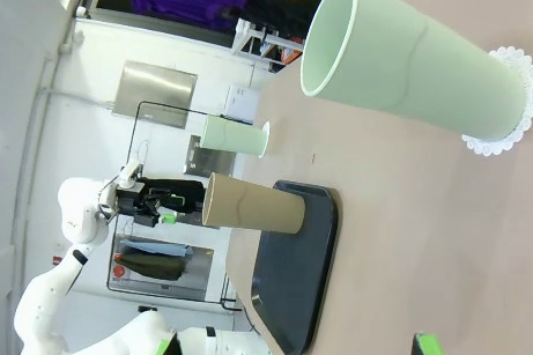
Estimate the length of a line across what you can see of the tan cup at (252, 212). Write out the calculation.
Actual size ≈ 6.8 cm
Opposite edges: (250, 228), (258, 186)
Size in the image = √((258 − 250)² + (228 − 186)²) = 43 px
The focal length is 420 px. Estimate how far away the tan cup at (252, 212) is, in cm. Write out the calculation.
Depth = focal length × actual size ÷ size in the image = 420 × 6.8 ÷ 43 = 66.4 cm
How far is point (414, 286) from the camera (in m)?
0.386
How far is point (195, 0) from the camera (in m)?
2.146
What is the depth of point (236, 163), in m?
4.420
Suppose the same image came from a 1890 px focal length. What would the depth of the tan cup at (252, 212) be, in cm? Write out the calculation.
Depth = focal length × actual size ÷ size in the image = 1890 × 6.8 ÷ 43 = 298.9 cm
